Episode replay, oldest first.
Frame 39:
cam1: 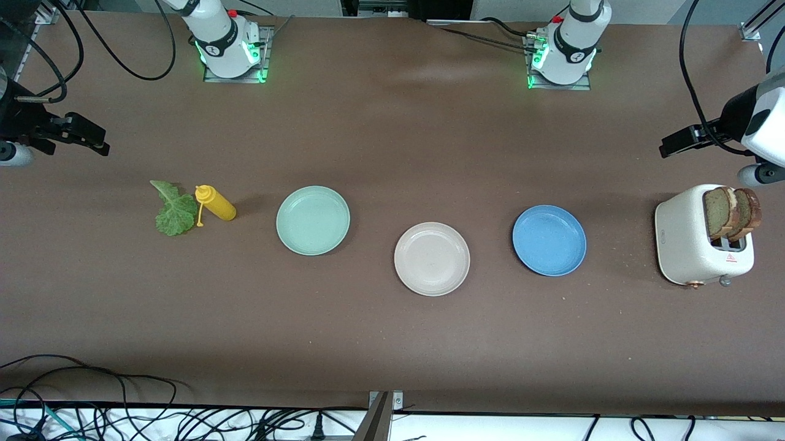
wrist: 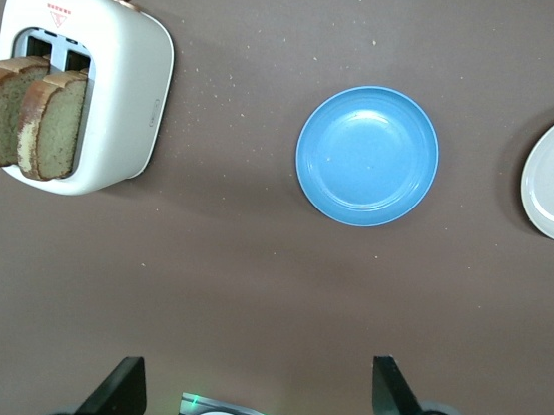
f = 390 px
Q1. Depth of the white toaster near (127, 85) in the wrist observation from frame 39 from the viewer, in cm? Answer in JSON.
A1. {"estimate_cm": 43.4}

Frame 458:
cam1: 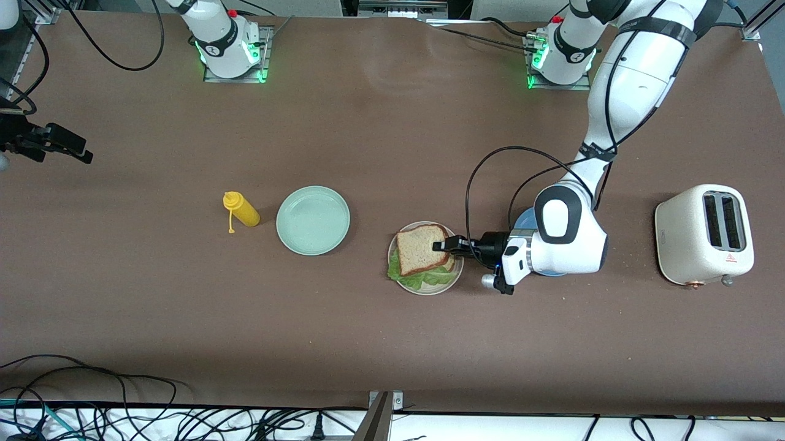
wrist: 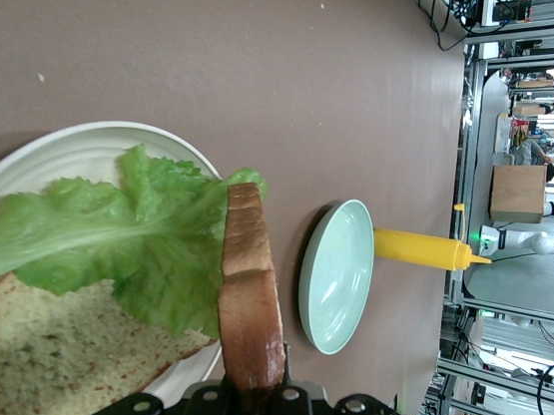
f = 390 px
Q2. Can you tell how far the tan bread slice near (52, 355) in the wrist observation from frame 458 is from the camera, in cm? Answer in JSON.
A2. {"estimate_cm": 20.4}

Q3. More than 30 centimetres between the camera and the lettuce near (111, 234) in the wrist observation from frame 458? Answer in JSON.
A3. {"estimate": false}

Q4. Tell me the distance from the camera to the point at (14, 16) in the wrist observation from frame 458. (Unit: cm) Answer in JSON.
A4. {"estimate_cm": 18.9}

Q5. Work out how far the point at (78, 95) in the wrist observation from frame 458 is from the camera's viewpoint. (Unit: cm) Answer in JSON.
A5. {"estimate_cm": 21.8}

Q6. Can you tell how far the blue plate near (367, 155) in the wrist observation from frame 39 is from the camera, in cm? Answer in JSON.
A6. {"estimate_cm": 55.9}

